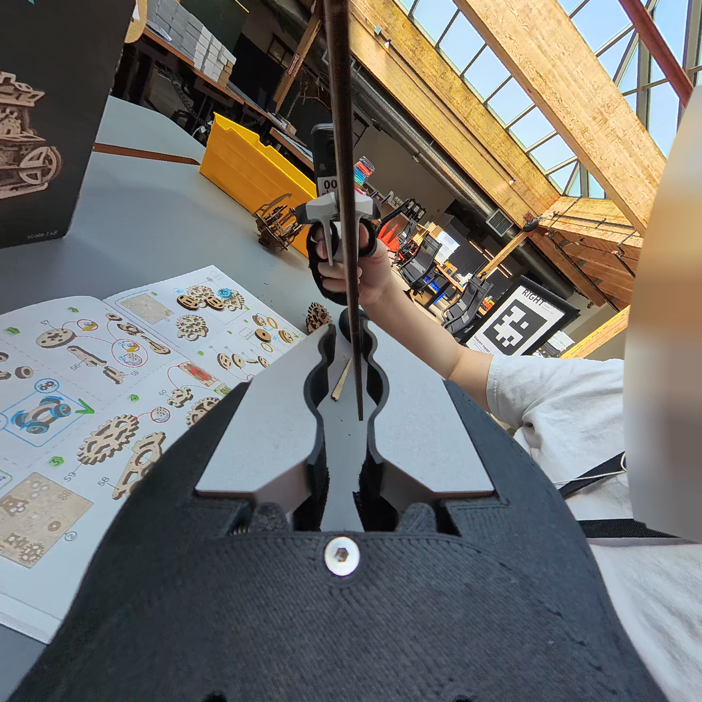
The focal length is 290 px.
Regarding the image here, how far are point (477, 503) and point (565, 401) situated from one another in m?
0.436

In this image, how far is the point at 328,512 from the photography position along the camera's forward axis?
21.8 centimetres

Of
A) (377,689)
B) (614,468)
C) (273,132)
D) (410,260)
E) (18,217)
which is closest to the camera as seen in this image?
(377,689)

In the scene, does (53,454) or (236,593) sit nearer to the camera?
(236,593)

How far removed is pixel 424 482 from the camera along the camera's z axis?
0.215 feet

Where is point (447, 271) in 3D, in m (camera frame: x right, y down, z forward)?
(1.552, -1.271, 4.728)

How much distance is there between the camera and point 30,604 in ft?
0.350

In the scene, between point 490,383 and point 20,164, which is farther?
point 490,383

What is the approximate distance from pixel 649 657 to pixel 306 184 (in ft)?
2.897

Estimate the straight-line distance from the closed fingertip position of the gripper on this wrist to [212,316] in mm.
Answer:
191

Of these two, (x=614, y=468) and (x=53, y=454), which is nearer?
(x=53, y=454)

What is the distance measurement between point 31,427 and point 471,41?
7.427 metres

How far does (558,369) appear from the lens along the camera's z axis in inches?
17.34

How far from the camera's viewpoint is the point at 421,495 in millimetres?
64

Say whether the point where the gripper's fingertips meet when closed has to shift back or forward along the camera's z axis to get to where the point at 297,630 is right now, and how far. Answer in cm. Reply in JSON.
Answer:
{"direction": "back", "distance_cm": 11.0}

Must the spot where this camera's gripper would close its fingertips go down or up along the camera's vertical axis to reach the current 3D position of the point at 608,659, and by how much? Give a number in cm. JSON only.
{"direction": "down", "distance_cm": 5.8}

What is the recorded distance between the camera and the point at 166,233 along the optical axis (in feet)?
1.117

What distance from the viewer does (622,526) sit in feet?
0.909

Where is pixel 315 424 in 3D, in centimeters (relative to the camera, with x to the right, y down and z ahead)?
(-1.0, 2.0, 8.0)

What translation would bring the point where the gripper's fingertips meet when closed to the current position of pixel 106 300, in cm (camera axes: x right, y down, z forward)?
(-18.4, -2.3, 6.9)

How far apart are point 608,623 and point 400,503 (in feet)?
0.125

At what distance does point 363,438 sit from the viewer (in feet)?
1.015

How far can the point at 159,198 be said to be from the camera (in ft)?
1.272

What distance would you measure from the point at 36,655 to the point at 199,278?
0.289 metres

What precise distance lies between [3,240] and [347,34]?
0.880 feet

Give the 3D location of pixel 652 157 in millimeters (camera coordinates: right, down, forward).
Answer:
(3641, -2331, 3553)

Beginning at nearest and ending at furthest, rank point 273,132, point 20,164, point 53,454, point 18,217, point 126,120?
point 53,454 < point 20,164 < point 18,217 < point 126,120 < point 273,132
